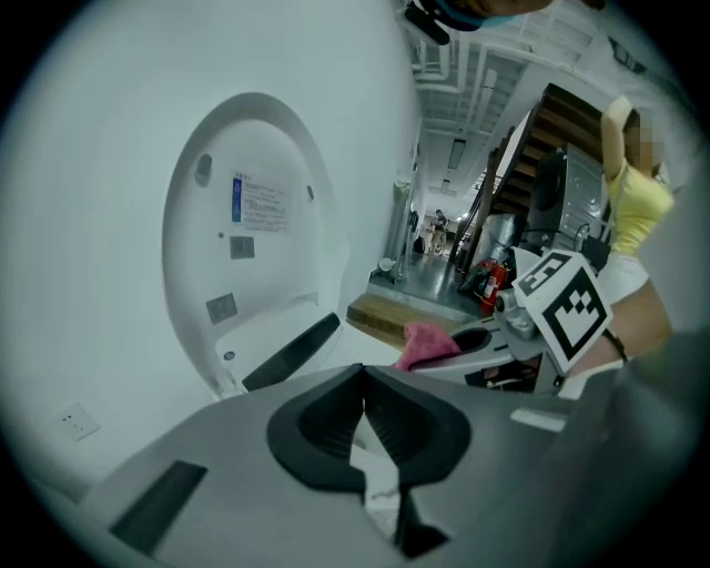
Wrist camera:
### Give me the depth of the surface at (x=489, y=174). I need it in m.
2.16 metres

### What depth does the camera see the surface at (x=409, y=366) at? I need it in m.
0.16 metres

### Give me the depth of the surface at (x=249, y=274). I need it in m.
0.29 metres

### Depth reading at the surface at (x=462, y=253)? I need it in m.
3.12 metres

